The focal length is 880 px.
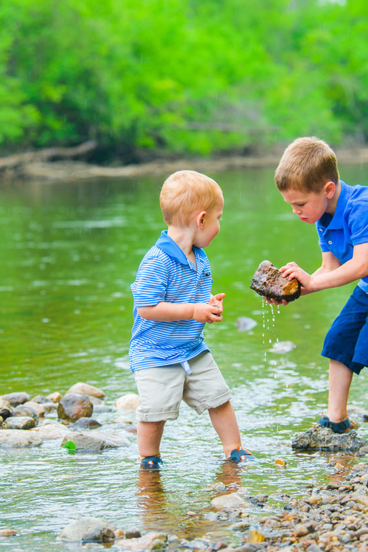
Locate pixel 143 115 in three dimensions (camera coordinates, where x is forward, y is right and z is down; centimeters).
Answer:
(3160, -146, -577)

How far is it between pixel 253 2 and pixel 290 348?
40.2 m

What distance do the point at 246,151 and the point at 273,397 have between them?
32.6 metres

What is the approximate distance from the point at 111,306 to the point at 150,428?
14.9 ft

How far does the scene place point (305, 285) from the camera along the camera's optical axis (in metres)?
4.30

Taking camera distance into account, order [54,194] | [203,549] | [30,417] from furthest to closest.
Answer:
1. [54,194]
2. [30,417]
3. [203,549]

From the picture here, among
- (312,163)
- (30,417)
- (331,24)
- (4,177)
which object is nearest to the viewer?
(312,163)

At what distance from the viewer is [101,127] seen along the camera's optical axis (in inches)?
1247

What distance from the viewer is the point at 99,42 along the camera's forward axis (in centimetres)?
3079

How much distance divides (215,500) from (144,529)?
39cm

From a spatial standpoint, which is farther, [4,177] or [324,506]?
[4,177]

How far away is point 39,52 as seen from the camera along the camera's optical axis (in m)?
30.4

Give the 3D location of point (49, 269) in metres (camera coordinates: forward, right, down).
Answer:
(11.36, -1.72, -0.09)

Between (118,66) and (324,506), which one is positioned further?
(118,66)

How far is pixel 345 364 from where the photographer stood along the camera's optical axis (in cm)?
470

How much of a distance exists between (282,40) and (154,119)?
57.8 ft

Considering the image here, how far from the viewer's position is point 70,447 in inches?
185

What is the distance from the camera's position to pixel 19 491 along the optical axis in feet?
13.2

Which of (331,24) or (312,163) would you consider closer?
(312,163)

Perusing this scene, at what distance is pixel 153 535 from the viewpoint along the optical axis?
10.9 ft

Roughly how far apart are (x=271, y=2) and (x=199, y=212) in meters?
43.3

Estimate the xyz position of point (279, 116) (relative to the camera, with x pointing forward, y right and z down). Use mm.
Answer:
(38752, 4208, -7035)

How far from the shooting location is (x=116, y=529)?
11.4 feet
